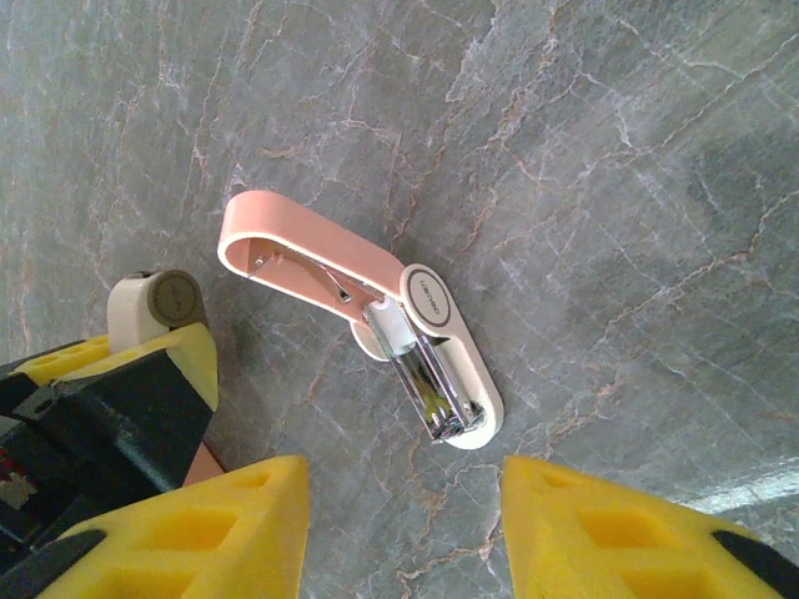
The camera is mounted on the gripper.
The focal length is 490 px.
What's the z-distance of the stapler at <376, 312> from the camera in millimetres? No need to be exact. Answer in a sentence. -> In this image, the depth of the stapler at <376, 312> is roughly 166 millimeters.
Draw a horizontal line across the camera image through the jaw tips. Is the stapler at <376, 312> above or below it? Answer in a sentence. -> The stapler at <376, 312> appears above the jaw tips in the camera image.
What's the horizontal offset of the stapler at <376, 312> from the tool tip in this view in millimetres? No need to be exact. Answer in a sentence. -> The left-right offset of the stapler at <376, 312> with respect to the end effector is 10 millimeters to the left.
